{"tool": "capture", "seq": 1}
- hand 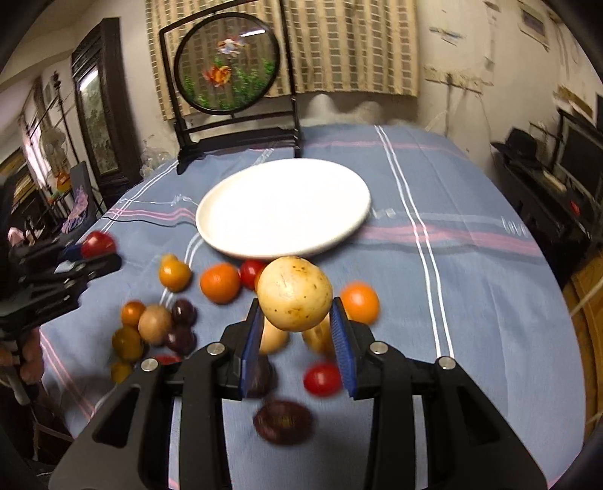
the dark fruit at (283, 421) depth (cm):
13.0
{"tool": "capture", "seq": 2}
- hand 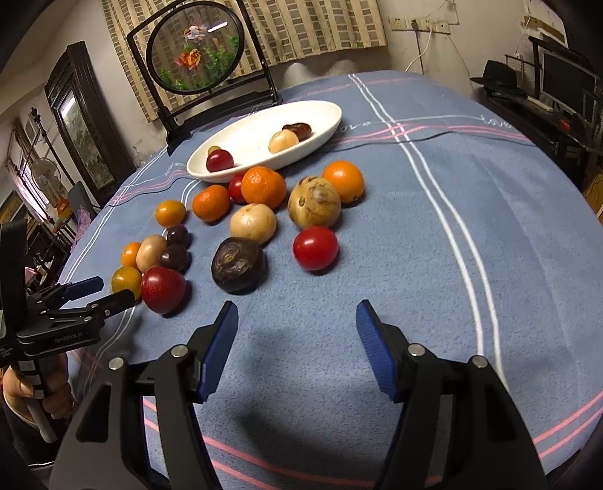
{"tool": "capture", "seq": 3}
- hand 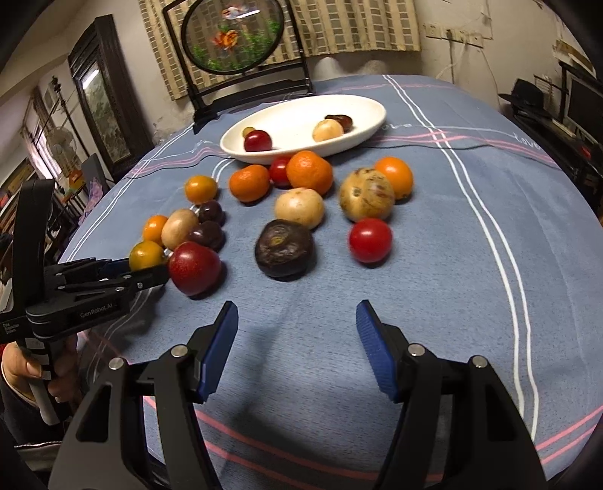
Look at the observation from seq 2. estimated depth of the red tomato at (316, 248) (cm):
15.1
